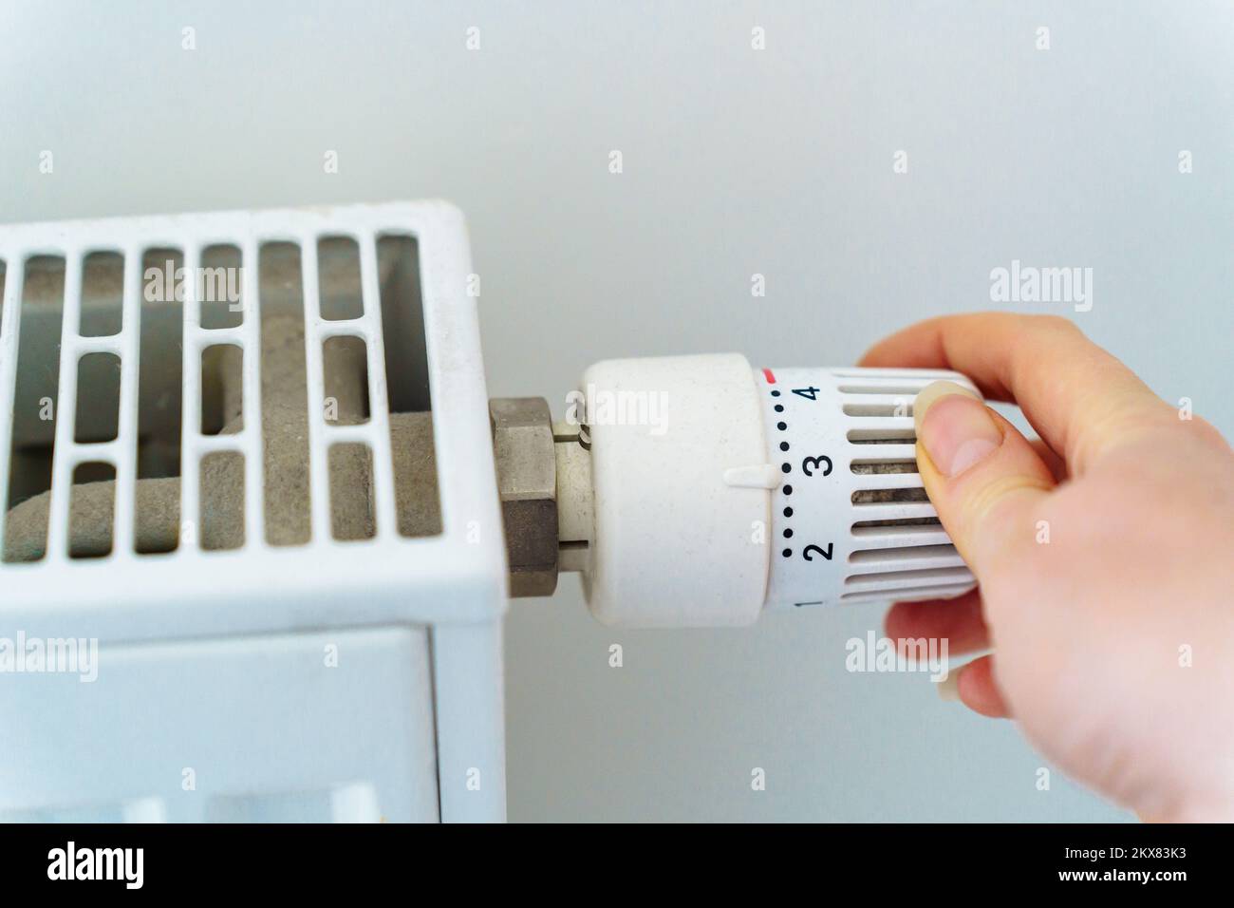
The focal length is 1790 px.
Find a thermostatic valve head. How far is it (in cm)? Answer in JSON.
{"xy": [754, 491], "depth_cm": 30.9}
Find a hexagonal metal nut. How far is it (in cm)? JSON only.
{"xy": [526, 492], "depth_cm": 31.0}
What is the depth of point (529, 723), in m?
0.416
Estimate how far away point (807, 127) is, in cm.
40.7
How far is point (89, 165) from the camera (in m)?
0.386
